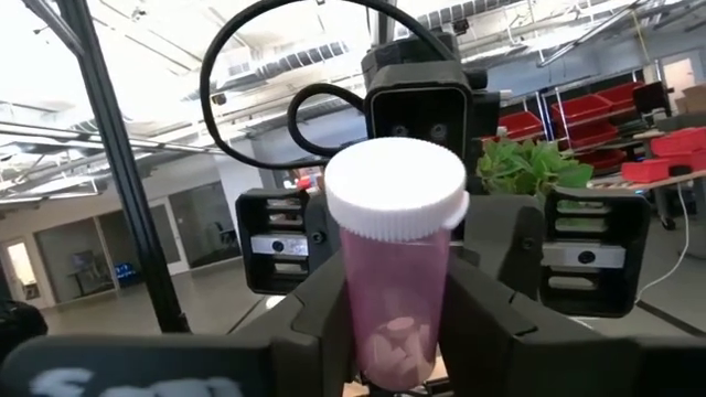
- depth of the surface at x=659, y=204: 11.3 feet
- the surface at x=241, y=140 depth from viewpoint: 17.3 feet
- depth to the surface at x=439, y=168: 0.2 feet
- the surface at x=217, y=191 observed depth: 18.0 feet
